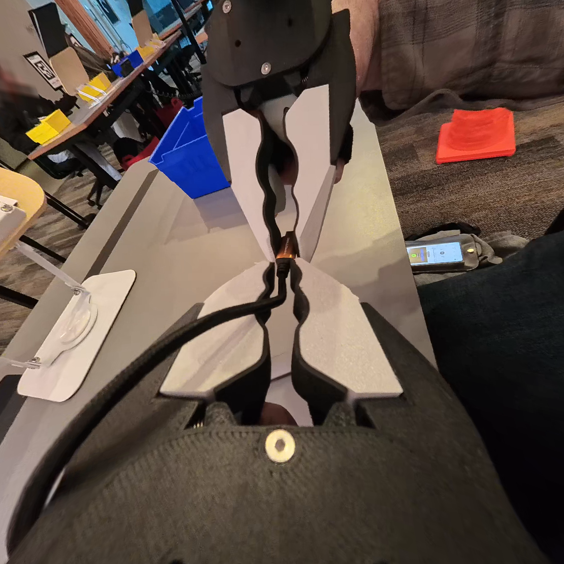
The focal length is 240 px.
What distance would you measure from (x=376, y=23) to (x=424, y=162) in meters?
1.345

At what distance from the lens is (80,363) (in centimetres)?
36.5

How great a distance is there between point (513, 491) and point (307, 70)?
0.367m

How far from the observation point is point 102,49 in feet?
10.363

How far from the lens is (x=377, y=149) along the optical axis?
36.1 cm

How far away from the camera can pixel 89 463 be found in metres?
0.050

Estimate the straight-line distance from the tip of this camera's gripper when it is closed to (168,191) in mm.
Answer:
563

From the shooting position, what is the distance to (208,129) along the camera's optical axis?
15.0 centimetres

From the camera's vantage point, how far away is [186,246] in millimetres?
424

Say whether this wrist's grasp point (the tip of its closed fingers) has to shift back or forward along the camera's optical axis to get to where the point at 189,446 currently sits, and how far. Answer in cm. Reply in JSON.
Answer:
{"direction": "back", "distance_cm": 9.4}

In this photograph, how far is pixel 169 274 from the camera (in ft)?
1.318

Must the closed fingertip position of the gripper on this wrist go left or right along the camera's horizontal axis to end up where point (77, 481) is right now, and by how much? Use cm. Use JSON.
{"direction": "left", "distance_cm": 4.1}

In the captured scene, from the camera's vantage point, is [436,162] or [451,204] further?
[436,162]

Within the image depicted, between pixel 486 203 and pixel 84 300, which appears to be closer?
pixel 84 300

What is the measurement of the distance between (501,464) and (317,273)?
261 mm

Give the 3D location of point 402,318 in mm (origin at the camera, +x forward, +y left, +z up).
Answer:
(223, -113, -34)

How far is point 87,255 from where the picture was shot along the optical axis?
1.879 feet

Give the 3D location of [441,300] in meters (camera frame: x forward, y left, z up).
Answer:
(0.268, -0.181, -0.020)

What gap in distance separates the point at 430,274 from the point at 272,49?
620 millimetres

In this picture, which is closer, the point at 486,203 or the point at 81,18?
the point at 486,203

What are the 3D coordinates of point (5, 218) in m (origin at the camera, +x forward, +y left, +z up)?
(0.309, 0.361, 0.083)

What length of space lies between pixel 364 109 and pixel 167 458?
281 millimetres

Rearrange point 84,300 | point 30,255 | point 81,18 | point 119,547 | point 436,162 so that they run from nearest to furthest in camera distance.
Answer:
point 119,547 → point 30,255 → point 84,300 → point 436,162 → point 81,18

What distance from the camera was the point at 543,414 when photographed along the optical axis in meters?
0.189

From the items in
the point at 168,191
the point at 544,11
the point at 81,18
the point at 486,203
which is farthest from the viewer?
the point at 81,18

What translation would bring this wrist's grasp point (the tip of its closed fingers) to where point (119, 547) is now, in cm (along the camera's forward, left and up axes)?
(-10.5, 2.6, -5.2)

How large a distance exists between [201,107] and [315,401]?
25.74 inches
